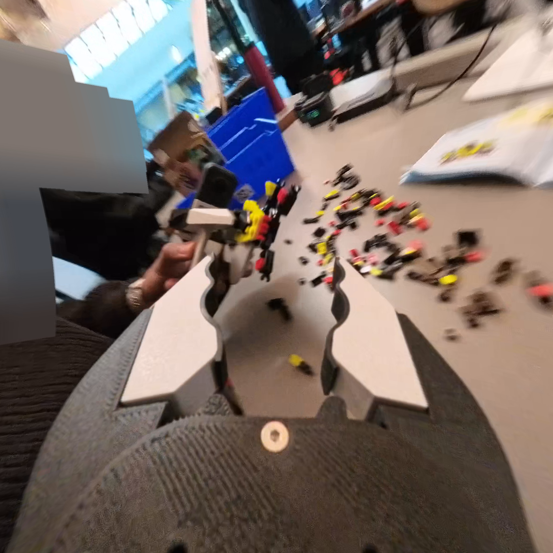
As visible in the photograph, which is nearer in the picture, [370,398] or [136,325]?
[370,398]

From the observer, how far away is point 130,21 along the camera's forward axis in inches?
150.59

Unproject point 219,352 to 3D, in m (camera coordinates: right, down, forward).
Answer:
(-0.018, 0.024, 0.073)

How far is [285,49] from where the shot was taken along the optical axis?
63.83 inches

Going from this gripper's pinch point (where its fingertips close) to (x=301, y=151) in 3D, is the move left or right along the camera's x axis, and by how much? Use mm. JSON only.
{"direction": "right", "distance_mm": 64}

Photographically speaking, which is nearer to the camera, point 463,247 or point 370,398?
point 370,398

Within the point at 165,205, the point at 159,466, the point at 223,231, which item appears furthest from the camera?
the point at 165,205

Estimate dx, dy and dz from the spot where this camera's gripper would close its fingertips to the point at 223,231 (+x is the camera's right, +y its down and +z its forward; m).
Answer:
(-0.060, -0.036, 0.108)

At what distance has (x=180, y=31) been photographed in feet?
13.346

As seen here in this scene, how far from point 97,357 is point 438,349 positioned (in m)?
0.292

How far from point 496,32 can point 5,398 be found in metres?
0.826

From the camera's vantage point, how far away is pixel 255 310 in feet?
1.038

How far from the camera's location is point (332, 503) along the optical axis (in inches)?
1.62

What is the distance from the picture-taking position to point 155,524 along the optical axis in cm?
3.9

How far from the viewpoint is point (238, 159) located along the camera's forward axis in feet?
1.589

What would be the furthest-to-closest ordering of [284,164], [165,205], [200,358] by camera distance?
[165,205] → [284,164] → [200,358]

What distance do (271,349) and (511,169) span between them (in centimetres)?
29.3

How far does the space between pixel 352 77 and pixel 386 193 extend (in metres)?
2.696

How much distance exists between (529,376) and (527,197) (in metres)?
0.165

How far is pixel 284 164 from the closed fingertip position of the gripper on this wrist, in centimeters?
44.1

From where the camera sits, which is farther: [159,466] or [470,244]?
[470,244]

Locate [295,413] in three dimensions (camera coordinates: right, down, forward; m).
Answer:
(0.017, 0.120, 0.204)

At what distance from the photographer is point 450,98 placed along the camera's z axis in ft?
1.227

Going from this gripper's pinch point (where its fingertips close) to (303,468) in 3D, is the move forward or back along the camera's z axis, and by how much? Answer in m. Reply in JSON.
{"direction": "back", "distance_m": 0.107}

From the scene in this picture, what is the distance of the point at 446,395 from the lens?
62 millimetres

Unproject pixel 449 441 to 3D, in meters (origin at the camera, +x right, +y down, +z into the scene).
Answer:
(0.039, 0.038, 0.053)

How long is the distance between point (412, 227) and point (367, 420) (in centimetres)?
24.7
